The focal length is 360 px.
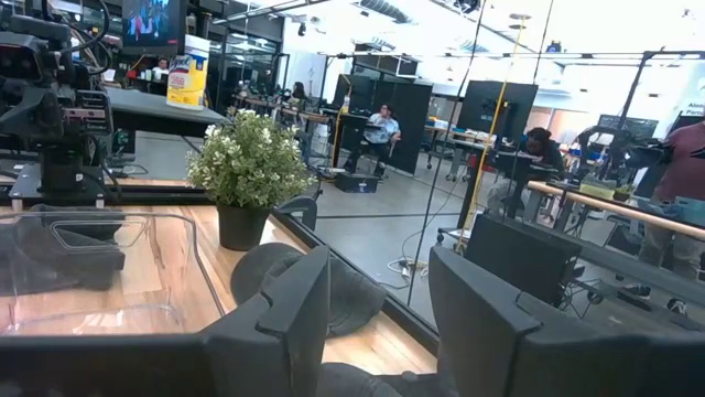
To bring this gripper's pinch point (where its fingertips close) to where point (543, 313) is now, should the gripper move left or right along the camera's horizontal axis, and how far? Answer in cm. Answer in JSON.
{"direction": "right", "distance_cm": 2.6}

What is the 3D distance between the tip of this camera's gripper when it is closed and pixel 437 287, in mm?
18

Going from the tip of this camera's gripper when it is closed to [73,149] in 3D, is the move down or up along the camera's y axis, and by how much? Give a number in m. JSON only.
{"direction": "up", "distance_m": 0.105}

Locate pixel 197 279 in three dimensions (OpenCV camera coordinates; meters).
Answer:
(-0.203, 0.106, 0.479)

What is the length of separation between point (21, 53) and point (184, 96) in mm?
714

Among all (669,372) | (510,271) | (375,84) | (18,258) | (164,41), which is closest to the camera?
(669,372)

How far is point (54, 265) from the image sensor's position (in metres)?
0.399

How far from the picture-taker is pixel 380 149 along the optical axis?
4354 mm

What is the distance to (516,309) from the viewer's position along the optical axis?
68 millimetres

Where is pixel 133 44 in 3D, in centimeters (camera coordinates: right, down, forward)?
(-70.6, -51.1, 116.2)

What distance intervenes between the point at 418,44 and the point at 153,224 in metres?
4.964

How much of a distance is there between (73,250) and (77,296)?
5.1cm

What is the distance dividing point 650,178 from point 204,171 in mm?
2924

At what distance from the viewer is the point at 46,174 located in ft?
1.937

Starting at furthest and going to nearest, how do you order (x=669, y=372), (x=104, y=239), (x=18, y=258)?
(x=104, y=239) → (x=18, y=258) → (x=669, y=372)

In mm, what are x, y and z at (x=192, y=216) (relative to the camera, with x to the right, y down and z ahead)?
(-298, 31, 678)

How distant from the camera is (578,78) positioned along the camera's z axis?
423.2 centimetres

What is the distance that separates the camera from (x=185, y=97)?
1.113 meters

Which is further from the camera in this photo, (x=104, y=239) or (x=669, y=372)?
(x=104, y=239)

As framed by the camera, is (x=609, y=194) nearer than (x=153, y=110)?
No

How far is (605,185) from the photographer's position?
221.2 cm

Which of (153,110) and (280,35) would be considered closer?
(153,110)

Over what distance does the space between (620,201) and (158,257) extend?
101.79 inches

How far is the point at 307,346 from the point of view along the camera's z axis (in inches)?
2.83

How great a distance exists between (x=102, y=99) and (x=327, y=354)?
17.19 inches

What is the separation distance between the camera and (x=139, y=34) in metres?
1.119

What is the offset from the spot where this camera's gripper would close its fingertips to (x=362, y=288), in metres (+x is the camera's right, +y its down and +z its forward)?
(0.007, 0.095, 0.352)
